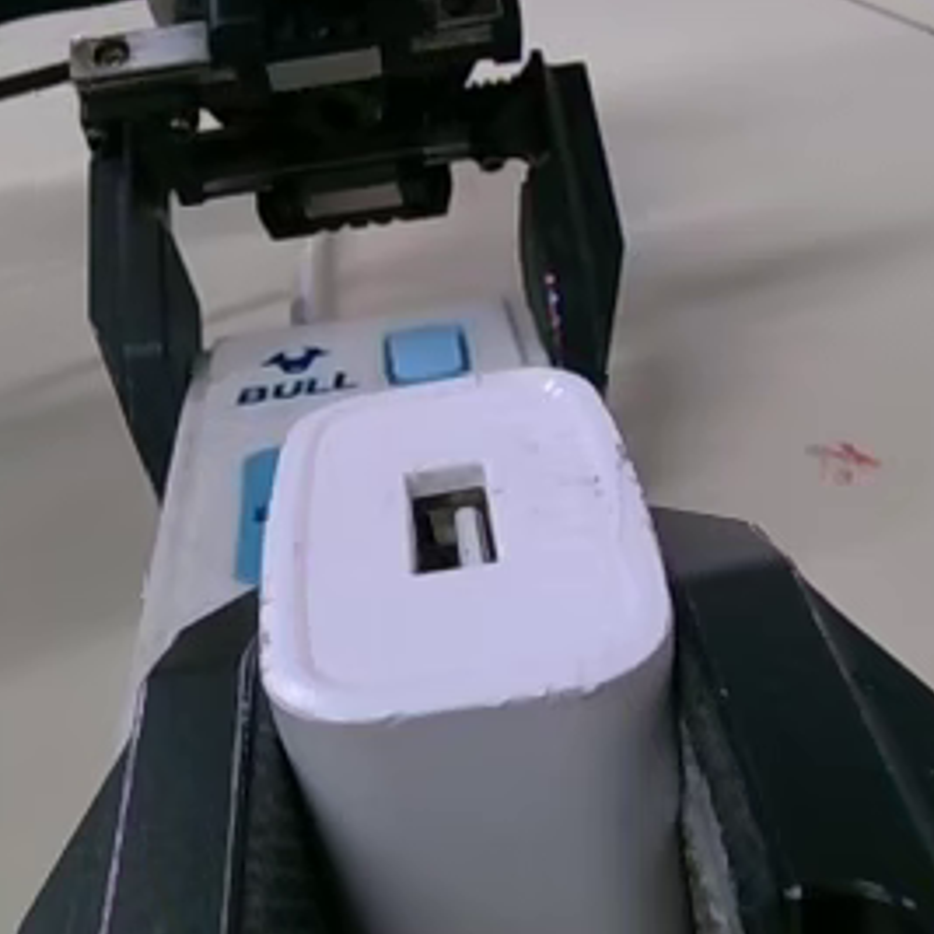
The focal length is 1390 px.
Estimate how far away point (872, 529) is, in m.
0.193
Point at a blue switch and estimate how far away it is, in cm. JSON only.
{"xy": [421, 351], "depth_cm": 20.5}
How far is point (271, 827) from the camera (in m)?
0.072
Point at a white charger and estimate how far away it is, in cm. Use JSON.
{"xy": [467, 613], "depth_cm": 7.4}
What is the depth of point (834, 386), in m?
0.229
